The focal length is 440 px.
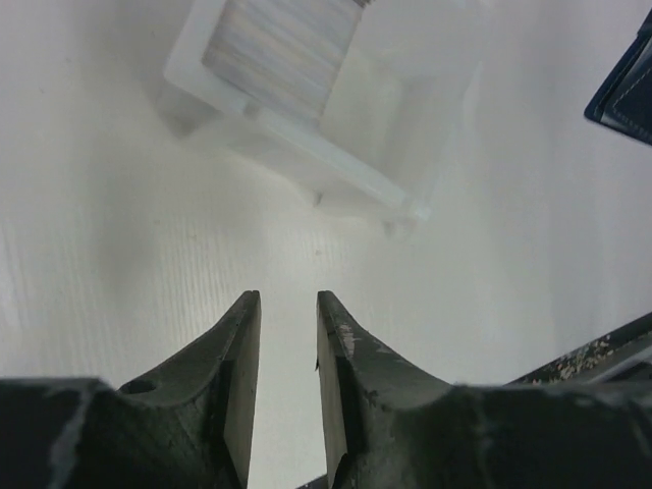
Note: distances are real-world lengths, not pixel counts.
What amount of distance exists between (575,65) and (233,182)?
358mm

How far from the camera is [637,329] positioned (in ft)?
1.74

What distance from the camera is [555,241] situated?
0.42 m

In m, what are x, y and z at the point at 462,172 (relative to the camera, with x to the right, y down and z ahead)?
(0.105, -0.056, 0.350)

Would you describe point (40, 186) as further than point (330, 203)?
No

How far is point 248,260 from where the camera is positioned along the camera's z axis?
0.837ft

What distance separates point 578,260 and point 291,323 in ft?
1.05

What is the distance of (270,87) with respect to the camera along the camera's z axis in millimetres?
255

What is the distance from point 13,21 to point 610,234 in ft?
1.75

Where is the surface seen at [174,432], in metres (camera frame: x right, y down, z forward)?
(-0.016, 0.020, 0.045)

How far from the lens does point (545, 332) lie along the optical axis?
0.42m

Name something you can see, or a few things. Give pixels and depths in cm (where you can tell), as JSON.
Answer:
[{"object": "worktop", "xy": [7, 234], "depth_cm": 18.8}, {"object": "clear box", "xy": [333, 168]}]

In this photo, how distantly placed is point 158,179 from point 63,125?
0.05 meters

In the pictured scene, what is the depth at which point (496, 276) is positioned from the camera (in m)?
0.38

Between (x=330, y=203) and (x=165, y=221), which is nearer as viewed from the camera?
(x=165, y=221)

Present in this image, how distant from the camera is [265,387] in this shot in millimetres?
267

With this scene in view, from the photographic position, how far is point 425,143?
326 millimetres

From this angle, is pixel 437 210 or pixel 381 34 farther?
pixel 437 210
